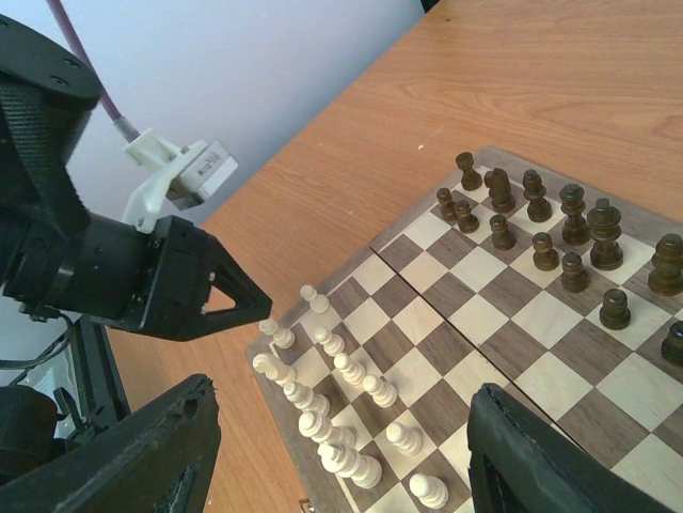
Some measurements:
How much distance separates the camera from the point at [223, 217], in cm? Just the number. 57.5
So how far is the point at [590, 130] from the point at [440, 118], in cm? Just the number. 16.3
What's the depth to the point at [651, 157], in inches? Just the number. 12.6
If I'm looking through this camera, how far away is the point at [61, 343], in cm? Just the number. 58.6
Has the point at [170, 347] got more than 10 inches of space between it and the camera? yes
